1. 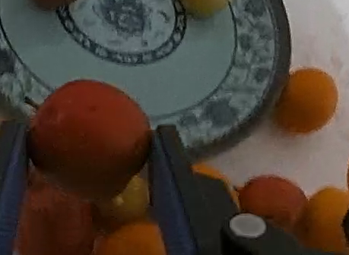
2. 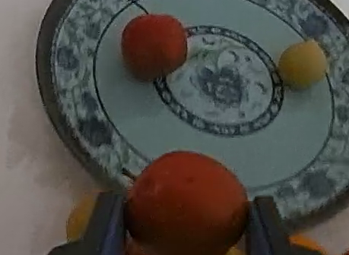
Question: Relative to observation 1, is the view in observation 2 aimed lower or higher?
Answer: Higher

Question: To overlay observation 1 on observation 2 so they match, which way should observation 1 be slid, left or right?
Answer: Right

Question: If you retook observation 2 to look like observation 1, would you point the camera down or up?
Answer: Down

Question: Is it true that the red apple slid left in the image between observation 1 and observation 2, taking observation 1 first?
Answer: No

